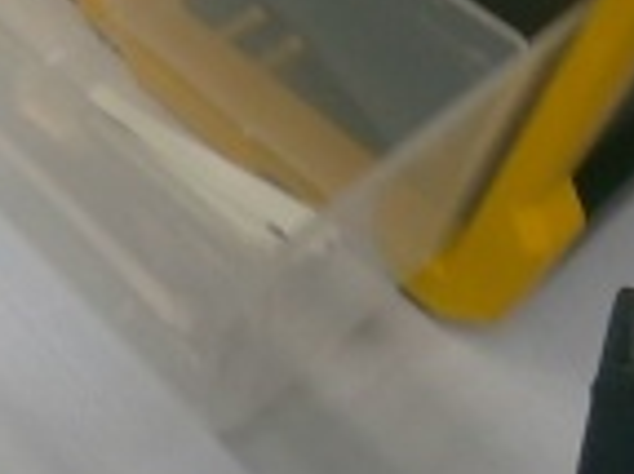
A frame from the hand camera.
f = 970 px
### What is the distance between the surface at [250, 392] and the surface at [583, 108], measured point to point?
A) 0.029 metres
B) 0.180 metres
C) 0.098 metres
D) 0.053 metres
C)

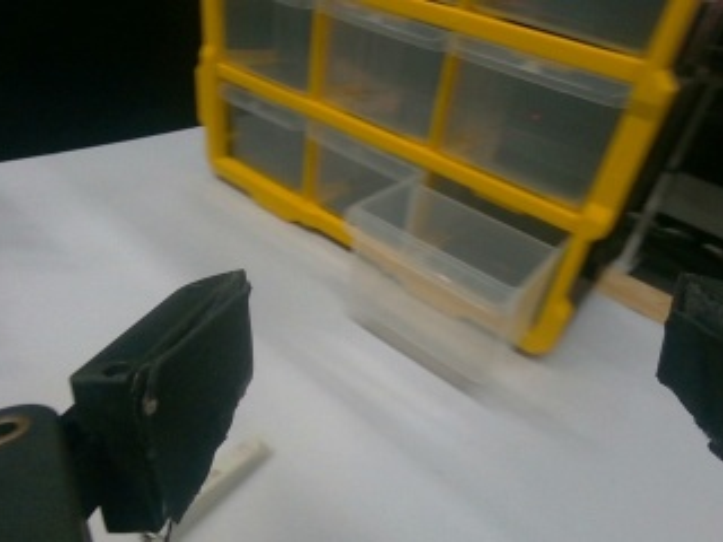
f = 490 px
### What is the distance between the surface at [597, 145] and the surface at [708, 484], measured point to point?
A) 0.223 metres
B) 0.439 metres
A)

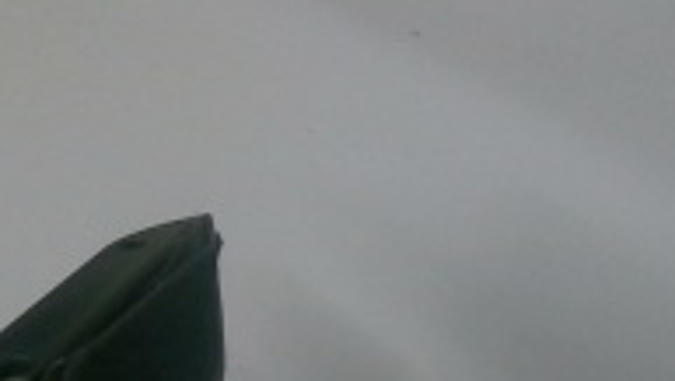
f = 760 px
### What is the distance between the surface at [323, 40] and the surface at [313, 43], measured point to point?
0.003 metres.

